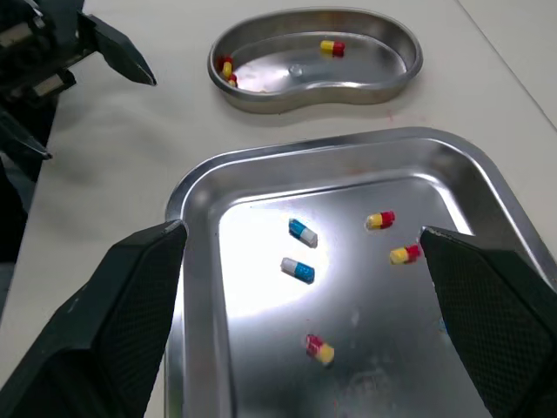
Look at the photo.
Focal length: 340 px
Query: Given 0.11 m, is pixel column 74, row 164 nearer the camera than that?
(A) Yes
(B) No
Result: (B) No
Query: For this photo, is pixel column 222, row 382 or pixel column 187, row 207 closer to the camera?
(A) pixel column 222, row 382
(B) pixel column 187, row 207
Result: (A) pixel column 222, row 382
Query: Depth estimate for pixel column 472, row 373, please.
(A) 0.044 m
(B) 0.077 m
Result: (B) 0.077 m
Query: Is pixel column 220, row 66 nearer the camera than pixel column 233, row 296, or is it the reverse?
(A) pixel column 233, row 296
(B) pixel column 220, row 66
Result: (A) pixel column 233, row 296
Query: How far does the camera sit from pixel column 385, row 112?
(A) 2.701 m
(B) 0.600 m
(C) 1.273 m
(D) 0.283 m
Result: (D) 0.283 m
Query: Checking: how far is pixel column 385, row 112 from pixel column 187, row 207?
(A) 0.372 m
(B) 0.126 m
(C) 0.181 m
(D) 0.259 m
Result: (C) 0.181 m
Query: Distance, pixel column 220, row 66 to pixel column 472, row 373?
(A) 0.298 m
(B) 0.154 m
Result: (A) 0.298 m
